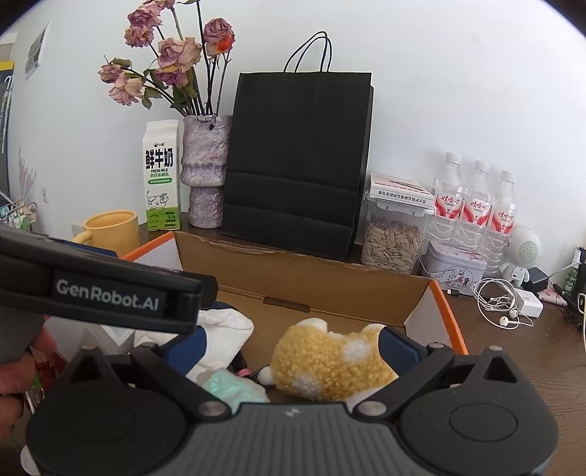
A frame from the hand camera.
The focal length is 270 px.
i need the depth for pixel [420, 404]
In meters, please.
0.053 m
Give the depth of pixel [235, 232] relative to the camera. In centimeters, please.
52.7 cm
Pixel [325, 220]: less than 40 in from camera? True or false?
true
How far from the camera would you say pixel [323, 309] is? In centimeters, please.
32.2 cm
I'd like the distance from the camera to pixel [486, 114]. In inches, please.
14.7 in
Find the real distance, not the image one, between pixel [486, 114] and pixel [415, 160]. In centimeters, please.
19.6 cm
